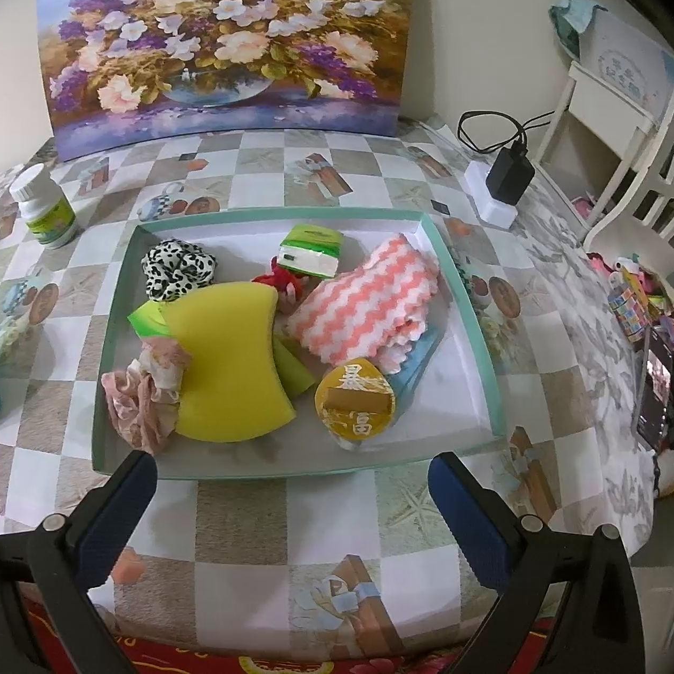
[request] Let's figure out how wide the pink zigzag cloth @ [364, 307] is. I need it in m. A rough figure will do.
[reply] Approx. 0.07 m
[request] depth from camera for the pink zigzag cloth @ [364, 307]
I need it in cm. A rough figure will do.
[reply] Approx. 21 cm
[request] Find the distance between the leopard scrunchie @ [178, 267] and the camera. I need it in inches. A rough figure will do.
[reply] Approx. 9 in
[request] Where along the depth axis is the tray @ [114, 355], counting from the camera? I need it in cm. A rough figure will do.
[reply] Approx. 23 cm
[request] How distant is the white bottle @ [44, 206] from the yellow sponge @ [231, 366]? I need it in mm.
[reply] Approx. 297 mm
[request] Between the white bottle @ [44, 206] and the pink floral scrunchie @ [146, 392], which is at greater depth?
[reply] The white bottle
